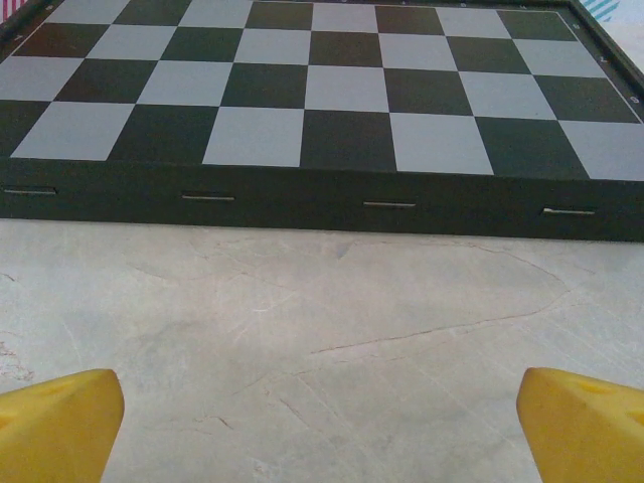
Query: what depth is point (399, 192) at
(A) 31.4 centimetres (B) 16.6 centimetres
Result: B
Query: What's nearer the camera in this picture, point (422, 459) or point (98, 350)?
(A) point (98, 350) (B) point (422, 459)
Result: B
Query: Say the depth of point (148, 385).
(A) 14.4 centimetres (B) 6.9 centimetres (C) 30.1 centimetres
Result: A
Query: What's the camera depth reading for point (376, 431)?
(A) 13.7 centimetres (B) 39.4 centimetres (C) 27.7 centimetres (D) 19.5 centimetres
Result: A
Query: How far into the scene is point (522, 461), counting from the camera?
(A) 13.2 centimetres (B) 28.6 centimetres
Result: A
Query: For this image, determine the depth of point (410, 380).
(A) 5.0 centimetres (B) 25.3 centimetres (C) 8.6 centimetres (D) 14.8 centimetres
Result: D
